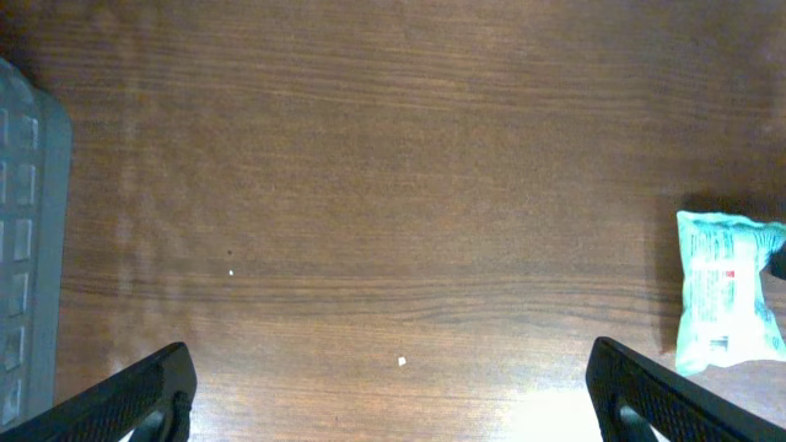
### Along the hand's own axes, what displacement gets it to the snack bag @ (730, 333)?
24.9 cm right, then 13.1 cm down, then 15.7 cm forward.

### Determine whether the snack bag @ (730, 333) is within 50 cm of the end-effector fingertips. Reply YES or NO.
YES.

